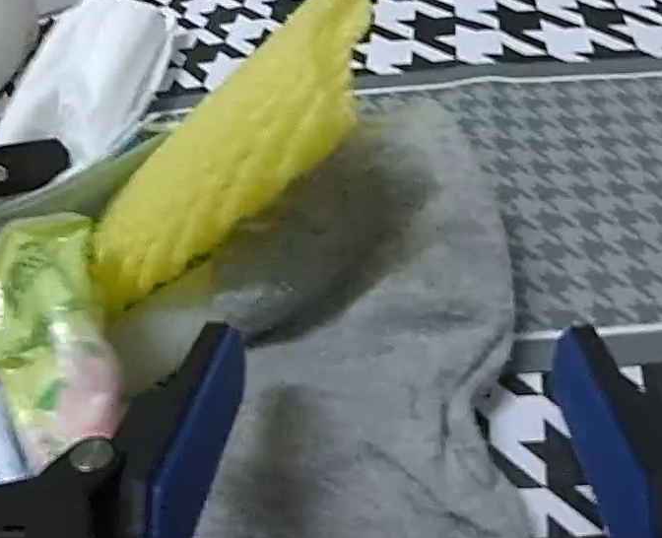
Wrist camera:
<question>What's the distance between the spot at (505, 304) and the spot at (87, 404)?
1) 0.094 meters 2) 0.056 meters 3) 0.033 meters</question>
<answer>1) 0.094 meters</answer>
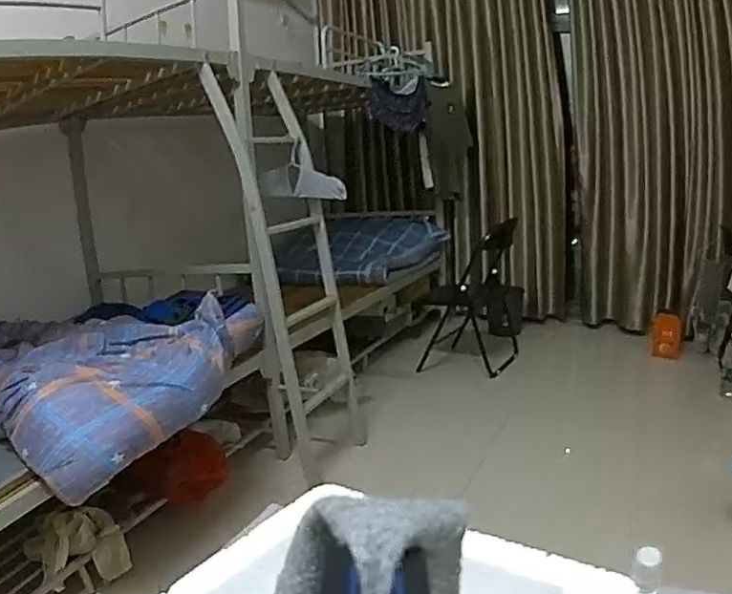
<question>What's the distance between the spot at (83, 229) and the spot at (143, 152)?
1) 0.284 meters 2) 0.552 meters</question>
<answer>2) 0.552 meters</answer>
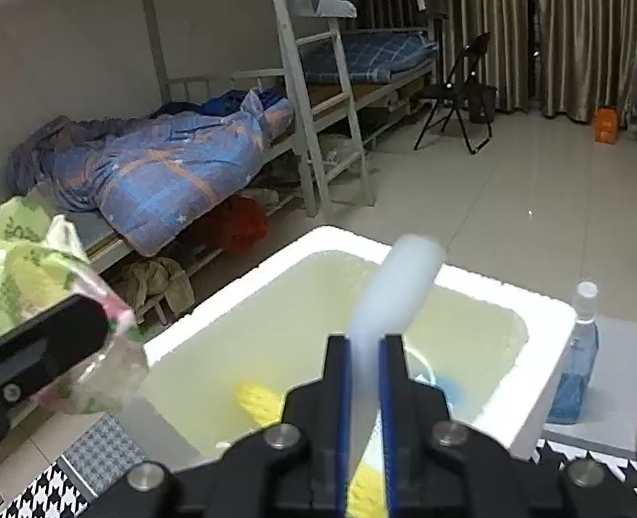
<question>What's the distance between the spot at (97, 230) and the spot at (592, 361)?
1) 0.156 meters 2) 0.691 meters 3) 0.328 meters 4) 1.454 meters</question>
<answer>4) 1.454 meters</answer>
